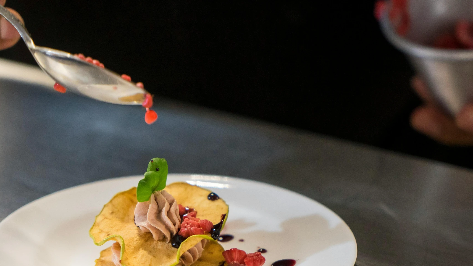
Query: Checking: how far is the green leaf garnish at x=153, y=179 from my camera right now? (in inches) Return JSON.
Result: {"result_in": 19.2}
Query: Estimate the distance from the camera to the piped cream swirl at x=159, y=216. (in inches) Return JSON.
Result: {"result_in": 19.6}
Query: How far away does the plated dessert at x=160, y=231 sit from the point where this was shot? (in inches) Return JSON.
Result: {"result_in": 19.6}
